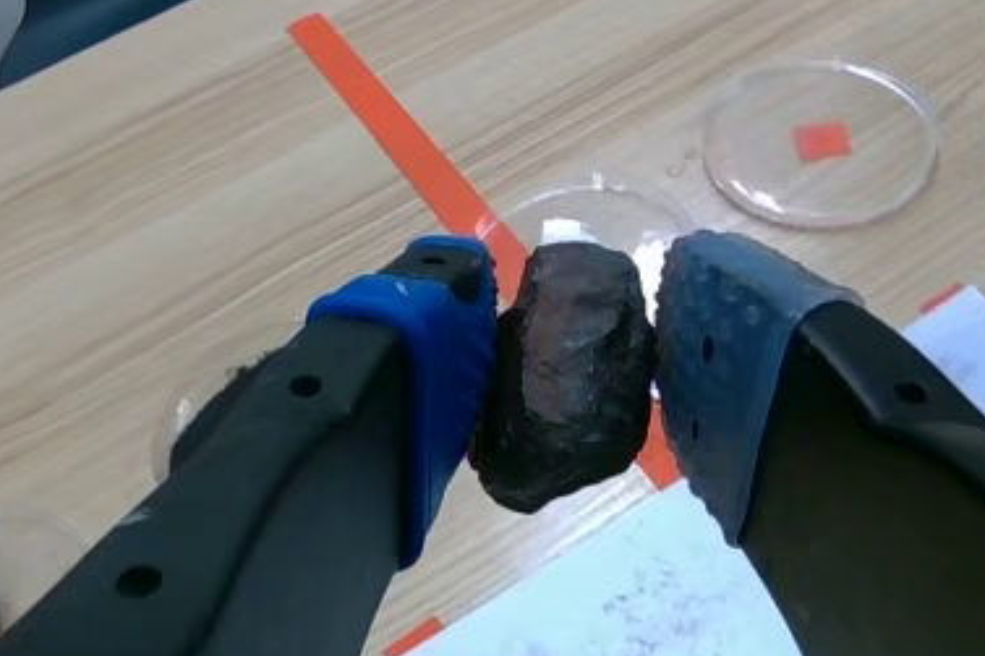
[request] Tell me the width of the dark mineral seen at (565,419) in the real world. Answer in cm. Return JSON.
[reply] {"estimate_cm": 2.1}
[request] What's the real length of the dark mineral seen at (565,419), longest dimension? Answer in cm. Return JSON.
[reply] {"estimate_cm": 3.6}
[request] What's the camera depth reading for the dark mineral seen at (565,419)? Answer in cm. Return JSON.
[reply] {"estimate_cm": 13.6}
